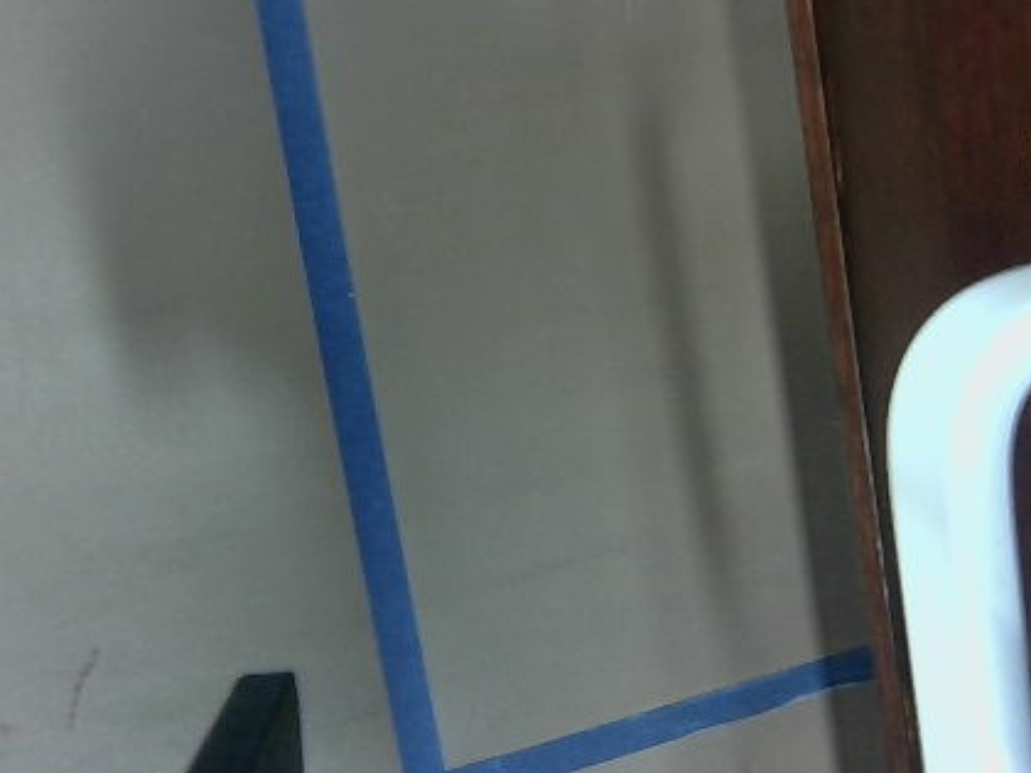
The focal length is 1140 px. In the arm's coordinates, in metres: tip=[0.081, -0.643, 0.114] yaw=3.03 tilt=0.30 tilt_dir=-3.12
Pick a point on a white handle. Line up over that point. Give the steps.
White handle: pixel (973, 364)
Where the gripper would land: (467, 493)
Error right in the picture ≈ 0.032 m
Error up in the picture ≈ 0.048 m
Picture right, in the arm's axes = (cos(yaw), sin(yaw)) = (cos(3.03), sin(3.03)) = (-0.994, 0.111)
Picture up, in the arm's axes = (-sin(yaw), cos(yaw)) = (-0.111, -0.994)
Move = error right × picture right + error up × picture up = 0.032 × (-0.994, 0.111) + 0.048 × (-0.111, -0.994) = (-0.037, -0.044) m
Goal = tip + move = (0.081, -0.643) + (-0.037, -0.044) = (0.044, -0.687) m
Distance to move = √((-0.037)² + (-0.044)²) = 0.057 m
Lined up already (within 0.02 m)? 0.057 ≥ 0.02, so no
